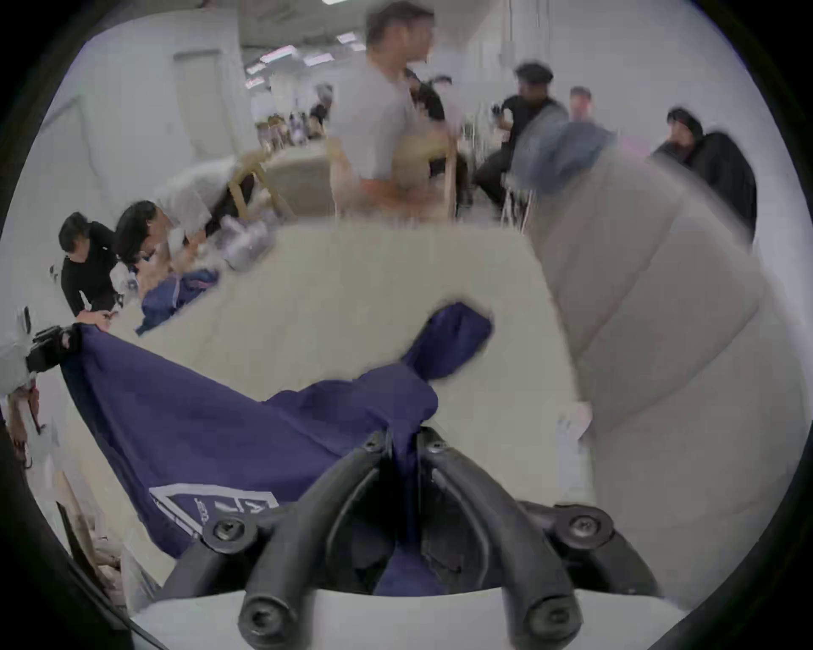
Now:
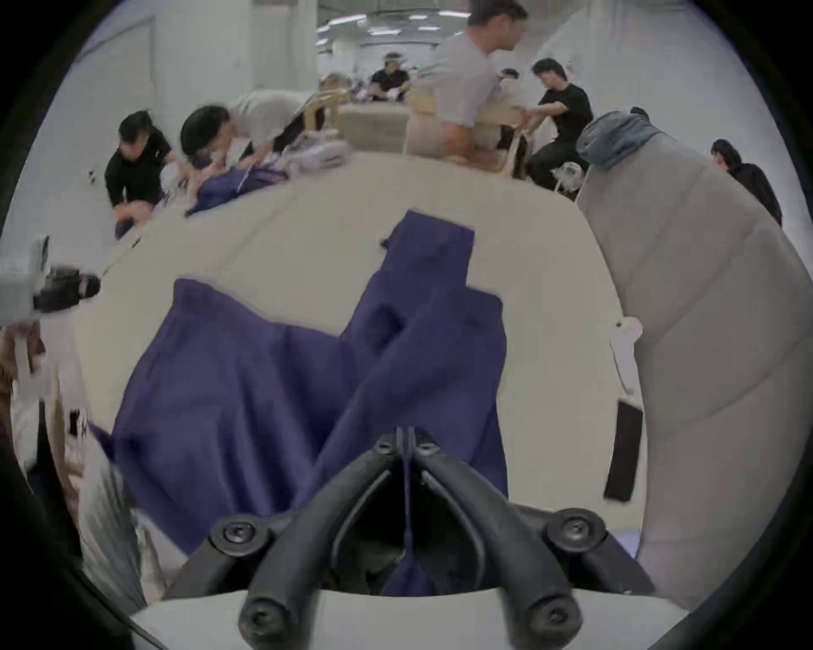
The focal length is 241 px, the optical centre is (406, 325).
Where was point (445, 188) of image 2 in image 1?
[371, 265]
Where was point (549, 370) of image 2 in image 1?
hidden
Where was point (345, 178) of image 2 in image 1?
[272, 272]
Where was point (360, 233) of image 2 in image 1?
[285, 359]
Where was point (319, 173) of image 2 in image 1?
[248, 268]
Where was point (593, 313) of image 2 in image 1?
[536, 398]
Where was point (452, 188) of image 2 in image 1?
[378, 263]
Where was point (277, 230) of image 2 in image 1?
[215, 360]
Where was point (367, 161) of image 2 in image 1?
[294, 238]
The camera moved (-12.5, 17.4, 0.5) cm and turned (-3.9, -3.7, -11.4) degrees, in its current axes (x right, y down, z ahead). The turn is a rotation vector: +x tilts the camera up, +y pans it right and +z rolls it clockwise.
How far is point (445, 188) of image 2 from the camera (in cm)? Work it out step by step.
Match in image 1: (371, 265)
Lens distortion: too large to triangulate
Estimated depth ≈ 60.1 cm
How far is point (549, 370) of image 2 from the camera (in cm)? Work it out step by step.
Match in image 1: hidden, so can't triangulate
Estimated depth ≈ 30.3 cm
